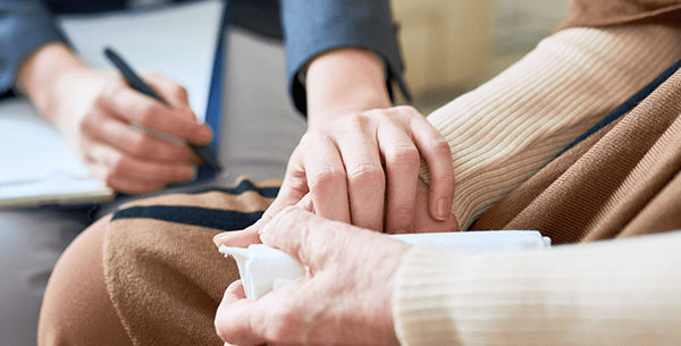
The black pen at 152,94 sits 639 millimeters from the camera.
